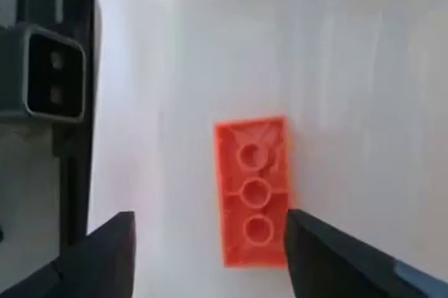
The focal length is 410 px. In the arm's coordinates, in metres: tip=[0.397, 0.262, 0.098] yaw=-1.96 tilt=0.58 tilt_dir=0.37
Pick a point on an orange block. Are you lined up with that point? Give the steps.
Orange block: at (252, 144)
Spot straight below the gripper: (258, 211)
Error right in the image ~ -0.002 m
Error up in the image ~ 0.026 m
Image right, in the arm's axes = (cos(yaw), sin(yaw)) = (cos(-1.96), sin(-1.96)) = (-0.379, -0.925)
Image up, in the arm's axes = (-sin(yaw), cos(yaw)) = (0.925, -0.379)
Move = error right * image right + error up * image up = -0.002 * (-0.379, -0.925) + 0.026 * (0.925, -0.379) = (0.025, -0.008) m
New position = tip + move = (0.397, 0.262) + (0.025, -0.008) = (0.422, 0.254) m
Length of the move = sqrt(0.025**2 + (-0.008)**2) = 0.026 m
Lined up (within 0.02 m)? 0.026 >= 0.02, so no
